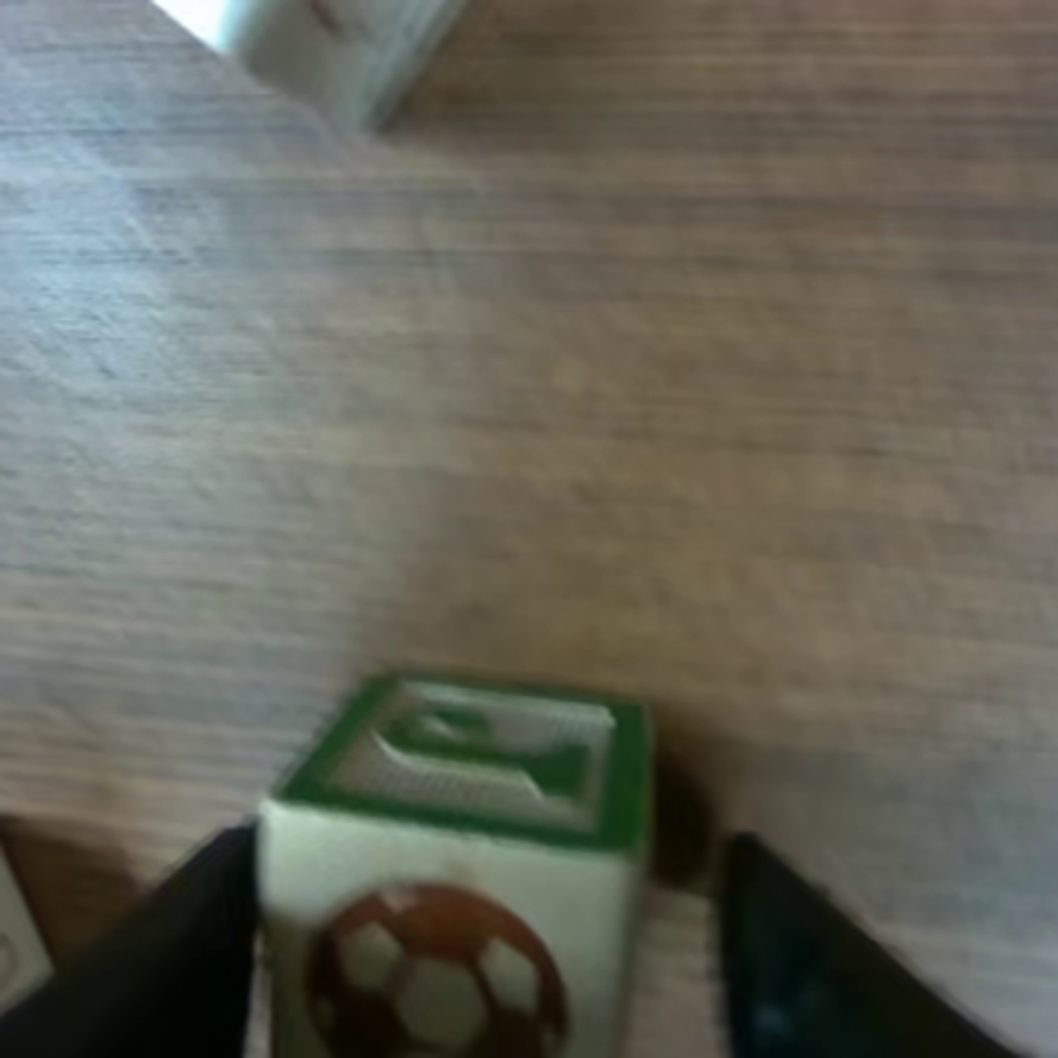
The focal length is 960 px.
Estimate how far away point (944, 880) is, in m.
0.097
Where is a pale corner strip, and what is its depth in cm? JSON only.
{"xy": [339, 54], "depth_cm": 7.4}
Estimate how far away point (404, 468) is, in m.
0.099
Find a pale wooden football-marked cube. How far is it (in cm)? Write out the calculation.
Position in the image: (456, 818)
Endpoints: (263, 866), (645, 866)
Span in the image = 645 - 263 = 382 px
Actual span ~ 3.1 cm
Distance from the camera = focal length * actual span / span in the image = 960 * 3.1 / 382 = 7.8 cm
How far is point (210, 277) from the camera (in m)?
0.098
